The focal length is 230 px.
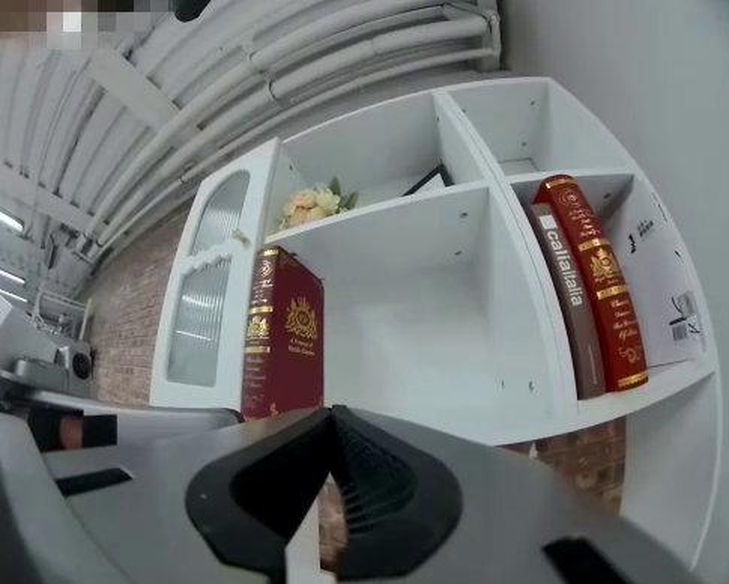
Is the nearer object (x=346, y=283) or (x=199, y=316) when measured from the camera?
(x=199, y=316)

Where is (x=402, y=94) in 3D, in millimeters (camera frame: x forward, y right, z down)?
(935, 213, -985)

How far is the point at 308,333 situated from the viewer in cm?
39.9

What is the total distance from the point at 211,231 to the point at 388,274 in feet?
1.433

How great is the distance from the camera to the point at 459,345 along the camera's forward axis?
46.1cm

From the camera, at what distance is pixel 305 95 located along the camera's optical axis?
2.893 ft

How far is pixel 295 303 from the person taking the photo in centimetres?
37.0

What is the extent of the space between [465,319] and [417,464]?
1.503ft

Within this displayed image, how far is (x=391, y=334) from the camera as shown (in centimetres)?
51.0

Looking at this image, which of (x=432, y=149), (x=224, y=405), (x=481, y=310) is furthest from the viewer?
(x=432, y=149)

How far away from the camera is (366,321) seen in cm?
53.8

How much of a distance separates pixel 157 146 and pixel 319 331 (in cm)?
149.7

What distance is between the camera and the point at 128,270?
1.365 meters

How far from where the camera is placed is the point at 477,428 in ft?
1.293

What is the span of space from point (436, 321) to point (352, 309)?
20.1cm

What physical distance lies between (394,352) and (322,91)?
1.188 metres

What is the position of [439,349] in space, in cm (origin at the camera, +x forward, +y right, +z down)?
(46.9, 16.1, 12.2)

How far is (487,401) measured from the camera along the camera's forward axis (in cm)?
40.6

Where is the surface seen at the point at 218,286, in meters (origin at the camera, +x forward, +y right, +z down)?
(0.376, -0.274, -0.011)

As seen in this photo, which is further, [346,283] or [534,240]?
[346,283]

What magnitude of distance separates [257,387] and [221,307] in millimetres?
172

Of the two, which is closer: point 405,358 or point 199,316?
point 199,316

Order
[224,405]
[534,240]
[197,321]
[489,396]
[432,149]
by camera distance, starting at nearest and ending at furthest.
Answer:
[534,240] → [224,405] → [197,321] → [489,396] → [432,149]
